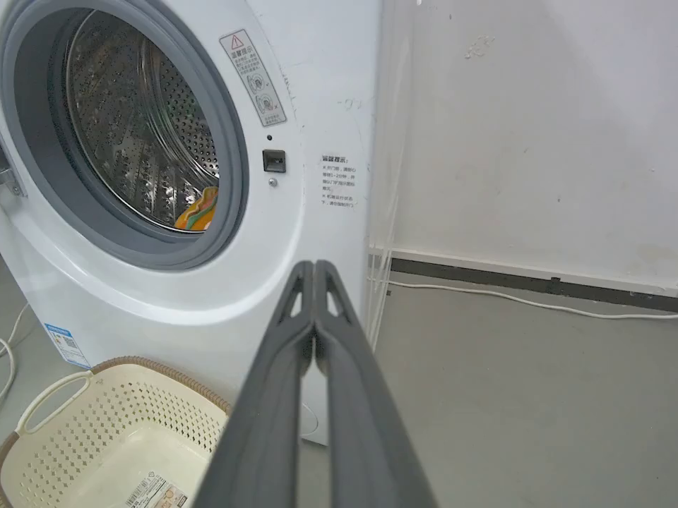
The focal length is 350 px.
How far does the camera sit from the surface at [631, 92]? ~26.0 inches
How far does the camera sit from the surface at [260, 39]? ~11.9 inches
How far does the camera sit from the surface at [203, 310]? ~18.9 inches
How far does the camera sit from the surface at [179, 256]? ~17.6 inches
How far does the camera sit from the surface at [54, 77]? ~17.6 inches
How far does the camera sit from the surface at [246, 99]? ~13.0 inches
